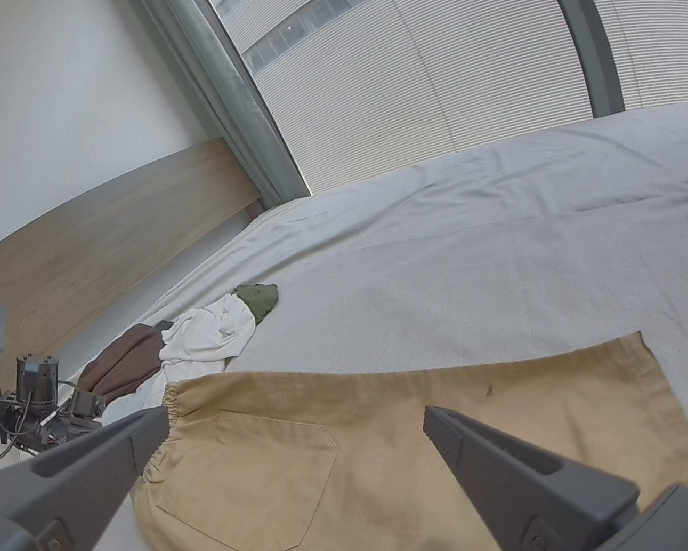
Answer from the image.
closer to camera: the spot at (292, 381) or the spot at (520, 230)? the spot at (292, 381)
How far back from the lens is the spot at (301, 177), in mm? 1346 mm
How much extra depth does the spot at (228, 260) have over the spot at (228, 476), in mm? 682 mm
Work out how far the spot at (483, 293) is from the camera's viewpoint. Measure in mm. 316 mm
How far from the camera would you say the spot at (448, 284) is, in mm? 358 mm
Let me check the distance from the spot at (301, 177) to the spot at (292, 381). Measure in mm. 1255 mm
